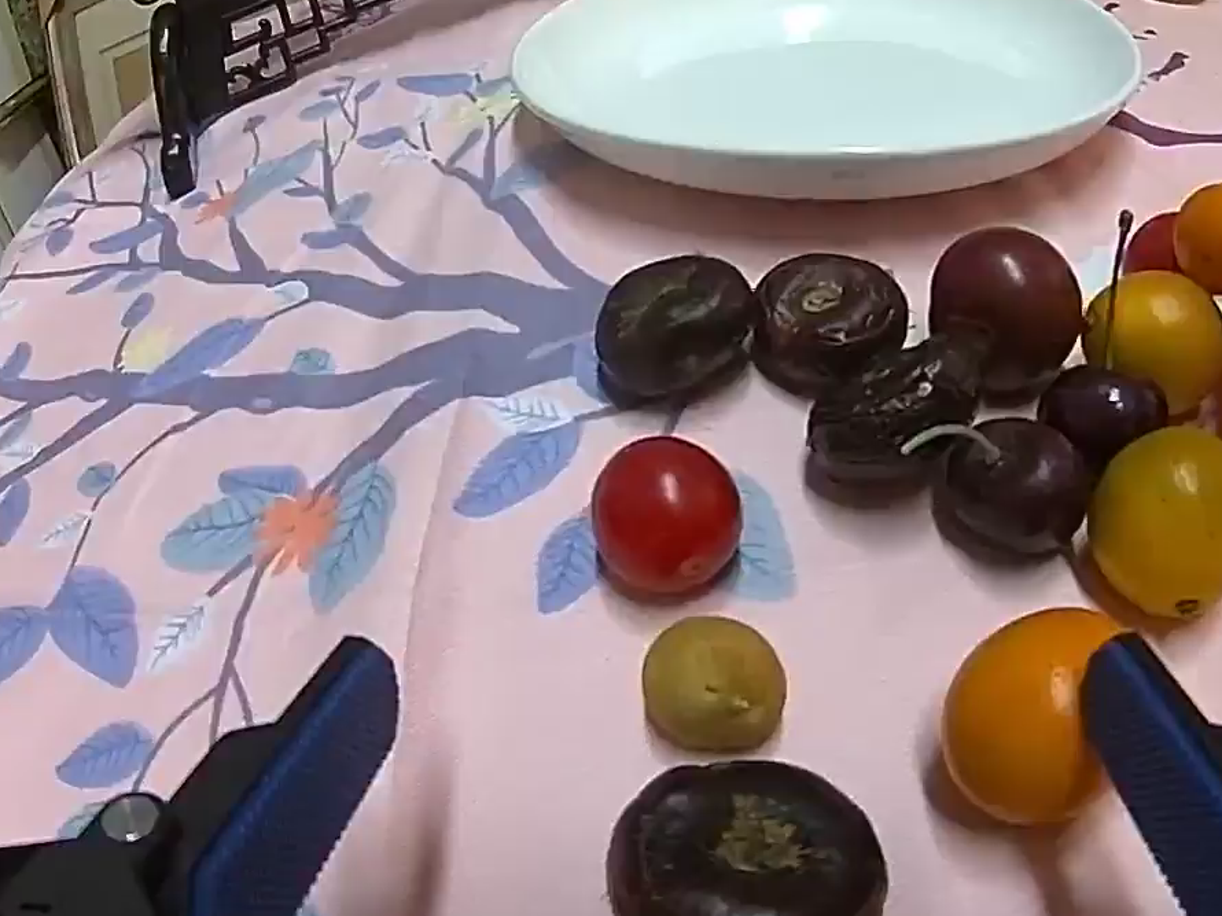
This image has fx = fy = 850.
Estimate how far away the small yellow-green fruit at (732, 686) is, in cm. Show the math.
Physical span ≈ 2.5 cm
Endpoints: (641, 686), (787, 686)
Apparent span = 787 − 641 = 146 px
Distance = focal length × physical span ÷ apparent span = 850 × 2.5 ÷ 146 = 14.6 cm
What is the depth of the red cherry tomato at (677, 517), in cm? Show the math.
Physical span ≈ 3.0 cm
Endpoints: (592, 530), (742, 508)
Apparent span = √((742 − 592)² + (530 − 508)²) = 152 px
Distance = focal length × physical span ÷ apparent span = 850 × 3.0 ÷ 152 = 16.8 cm
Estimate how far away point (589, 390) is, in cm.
21.8
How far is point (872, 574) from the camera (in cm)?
17.2
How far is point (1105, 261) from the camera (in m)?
0.243
